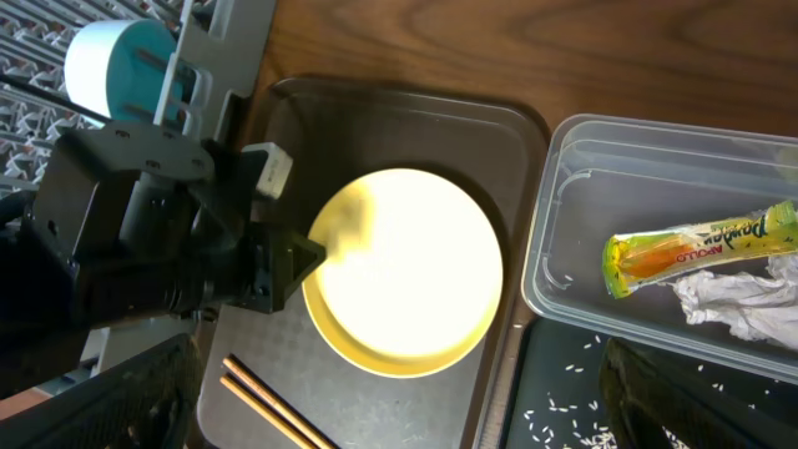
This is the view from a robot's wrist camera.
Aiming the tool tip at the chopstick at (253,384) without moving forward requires 14.6 cm to the left and 25.1 cm down.
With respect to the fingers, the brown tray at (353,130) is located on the left.
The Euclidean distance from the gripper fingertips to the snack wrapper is 28.5 cm.
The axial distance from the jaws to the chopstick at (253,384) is 23.3 cm.
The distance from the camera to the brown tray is 41.2 cm.
